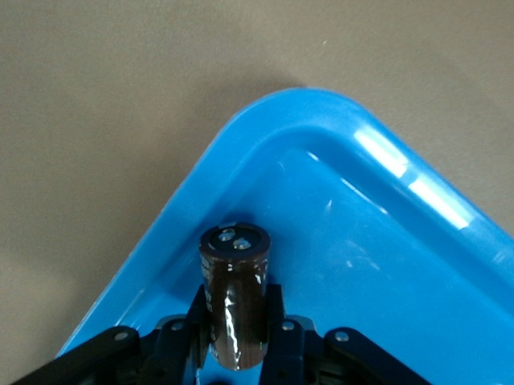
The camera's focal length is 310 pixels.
The physical length of the electrolytic capacitor at (234, 297) comes to roughly 6 centimetres.
From the lens, the electrolytic capacitor at (234, 297) is about 12 centimetres away.
